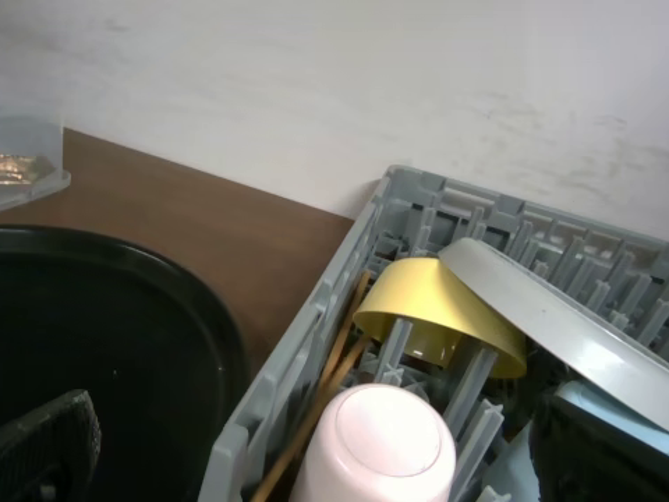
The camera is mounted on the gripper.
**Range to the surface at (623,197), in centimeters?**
56.1 cm

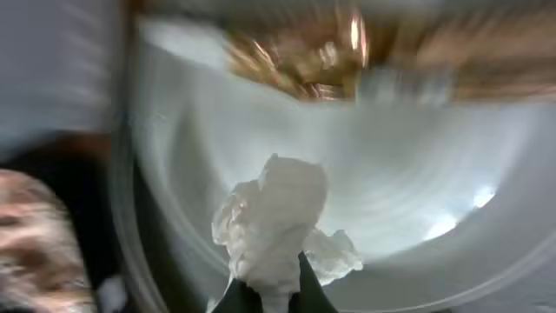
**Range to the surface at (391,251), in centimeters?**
14.7 cm

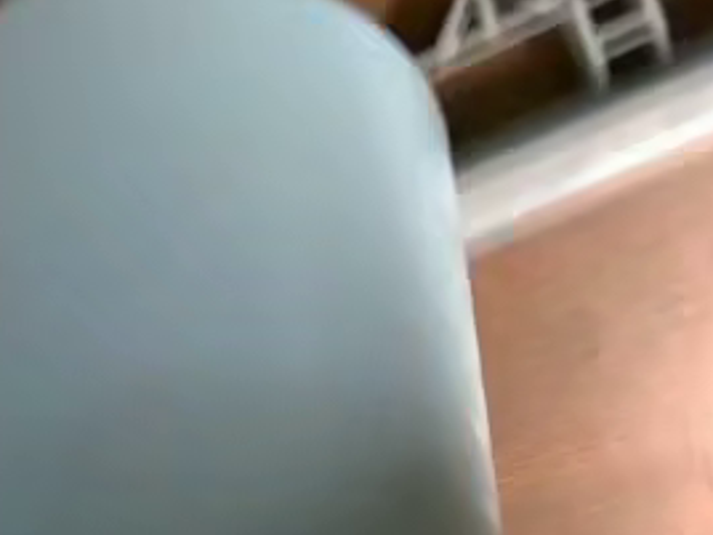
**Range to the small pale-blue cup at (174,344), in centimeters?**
6.3 cm

